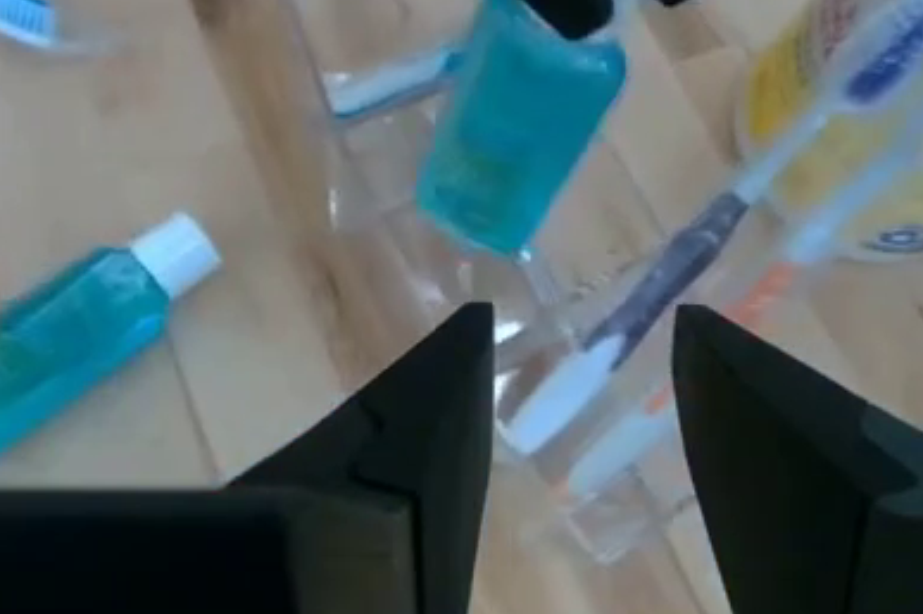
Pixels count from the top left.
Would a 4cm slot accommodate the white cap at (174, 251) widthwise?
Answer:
yes
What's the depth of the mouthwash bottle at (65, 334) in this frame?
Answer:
22cm
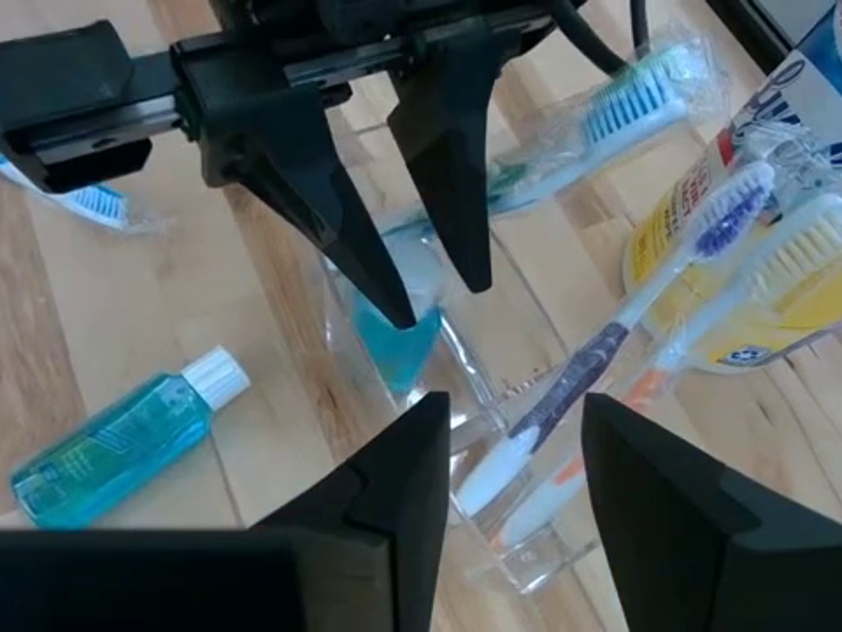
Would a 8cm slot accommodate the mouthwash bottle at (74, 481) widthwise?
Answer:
yes
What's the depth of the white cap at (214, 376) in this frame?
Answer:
24cm
